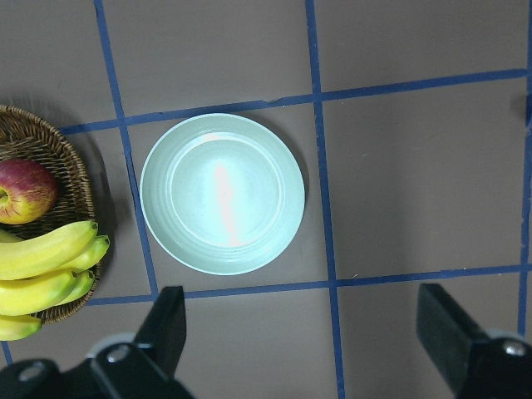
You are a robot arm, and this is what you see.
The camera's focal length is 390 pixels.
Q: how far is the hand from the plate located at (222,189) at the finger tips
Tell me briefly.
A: Approximately 0.333 metres.
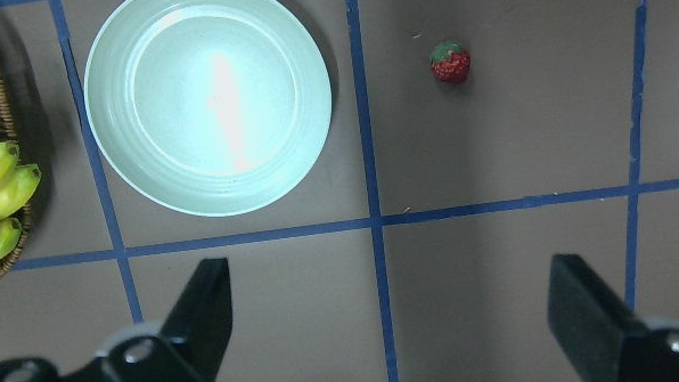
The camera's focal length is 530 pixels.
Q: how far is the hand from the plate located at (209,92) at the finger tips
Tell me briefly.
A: Approximately 0.325 metres.
